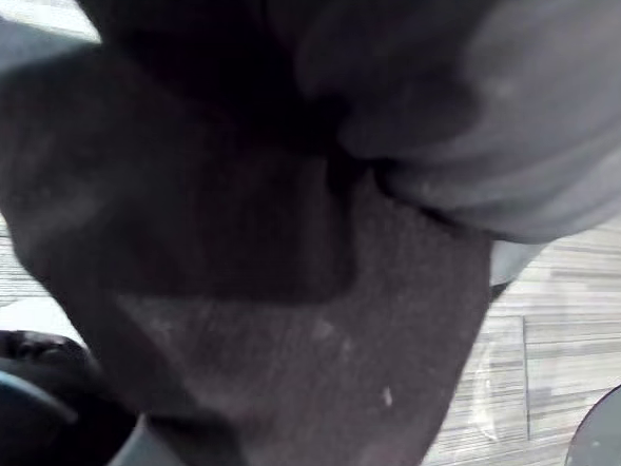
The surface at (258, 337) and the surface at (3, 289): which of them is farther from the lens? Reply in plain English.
That's the surface at (3, 289).
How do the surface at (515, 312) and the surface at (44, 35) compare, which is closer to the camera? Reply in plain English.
the surface at (44, 35)
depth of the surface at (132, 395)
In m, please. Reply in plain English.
0.069 meters or so.
